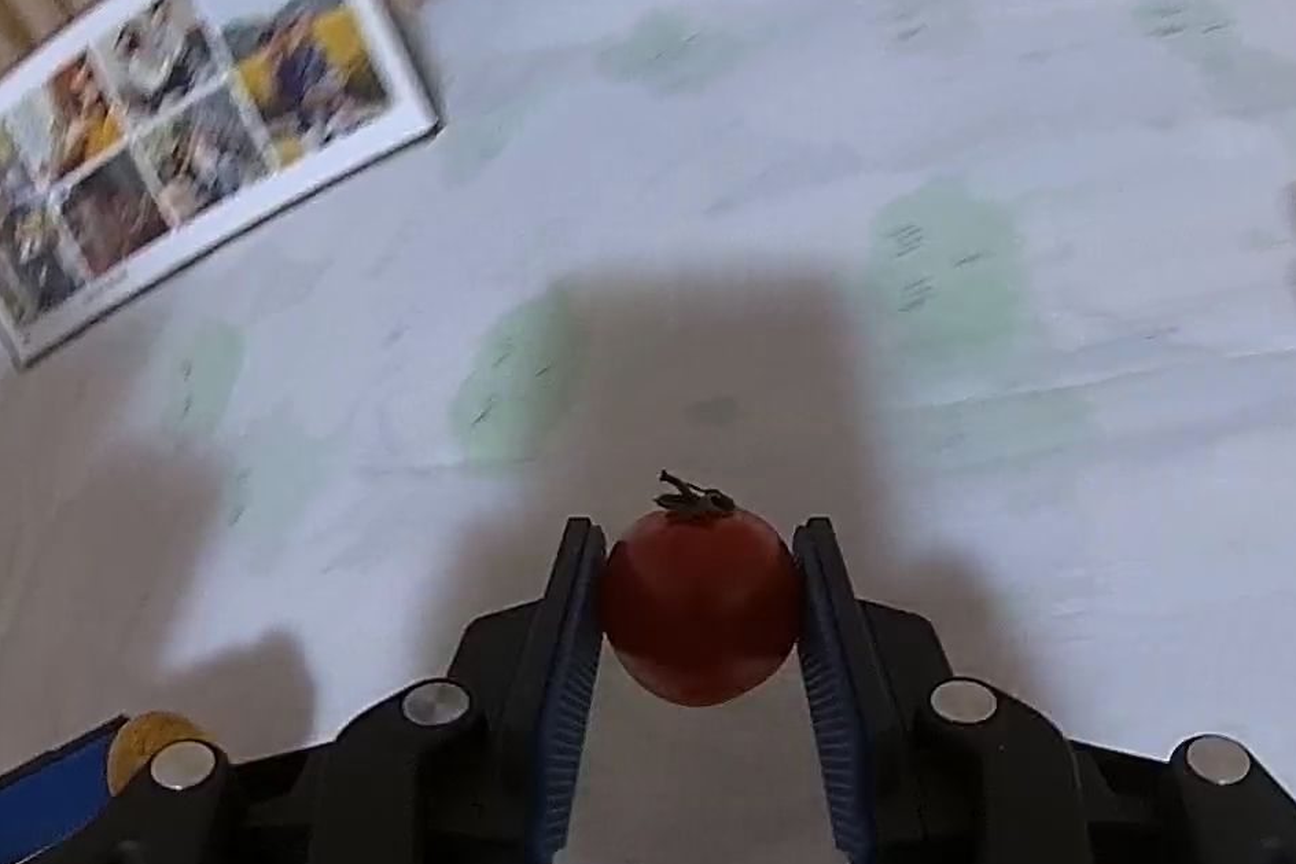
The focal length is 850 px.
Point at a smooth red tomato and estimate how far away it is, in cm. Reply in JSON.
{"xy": [698, 603], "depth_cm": 10.7}
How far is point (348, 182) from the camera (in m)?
0.375
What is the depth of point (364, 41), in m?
0.354
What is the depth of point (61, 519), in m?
0.269
